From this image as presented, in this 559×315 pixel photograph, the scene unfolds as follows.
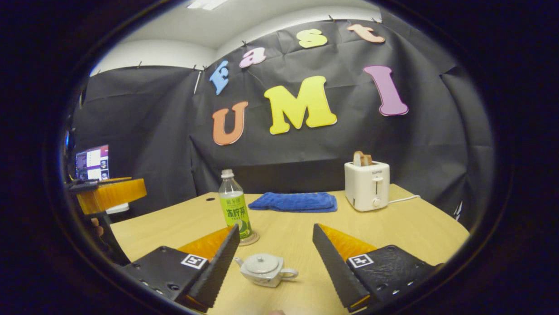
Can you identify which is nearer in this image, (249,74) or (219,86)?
(249,74)

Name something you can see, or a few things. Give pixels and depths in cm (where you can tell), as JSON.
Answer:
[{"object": "teapot", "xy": [264, 268]}, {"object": "coaster", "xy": [250, 239], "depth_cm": 31.0}, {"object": "table", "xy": [393, 226], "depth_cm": 23.7}, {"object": "bottle", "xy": [234, 208], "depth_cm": 29.7}]

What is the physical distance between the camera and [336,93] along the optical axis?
1.880 feet

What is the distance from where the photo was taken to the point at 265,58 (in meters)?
0.779

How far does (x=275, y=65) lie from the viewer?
73.6 cm

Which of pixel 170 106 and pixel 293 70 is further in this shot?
pixel 170 106

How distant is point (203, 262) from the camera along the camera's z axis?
56mm

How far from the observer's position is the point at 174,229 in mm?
346

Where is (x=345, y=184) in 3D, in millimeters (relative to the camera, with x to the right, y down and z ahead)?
(268, 122, 540)

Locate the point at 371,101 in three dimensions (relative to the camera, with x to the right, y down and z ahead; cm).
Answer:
(38.8, -27.3, 48.8)

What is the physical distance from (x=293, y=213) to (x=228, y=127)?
0.679 metres

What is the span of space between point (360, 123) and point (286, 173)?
0.420 meters

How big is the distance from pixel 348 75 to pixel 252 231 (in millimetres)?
808

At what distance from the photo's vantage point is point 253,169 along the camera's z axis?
0.758 metres

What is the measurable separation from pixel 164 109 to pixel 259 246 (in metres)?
1.304

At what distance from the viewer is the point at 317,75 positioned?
0.617 metres

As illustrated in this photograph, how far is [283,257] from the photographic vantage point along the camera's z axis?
0.761 feet

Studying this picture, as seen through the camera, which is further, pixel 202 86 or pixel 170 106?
pixel 202 86
